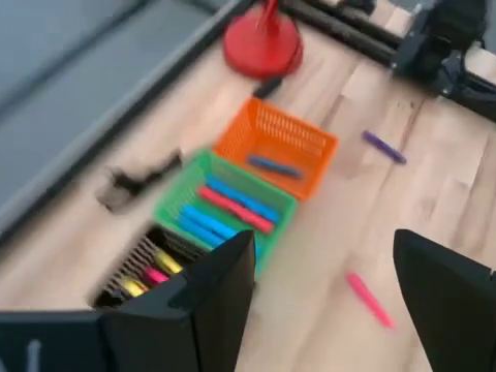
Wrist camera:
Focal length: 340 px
Taking error as where the robot ended minus where it should be, in image x increasing rightward: if it should be at the blue marker at (268, 212) but ended at the pink marker at (354, 280), is the error negative or positive?
A) negative
B) positive

B

If a box is put right beside the blue marker at (268, 212) on its right-hand side in the picture, is it horizontally closer to the pink marker at (354, 280) than the blue marker at (268, 212) is?
A) yes
B) no

A

Tearing strips off a print of this image starting at its bottom, which of the pink marker at (354, 280) or the blue marker at (268, 212) is torn away first?
A) the blue marker
B) the pink marker

B

Suppose the photo is turned upside down. Does the pink marker at (354, 280) end up nearer the top than the blue marker at (268, 212)?
A) no
B) yes

B

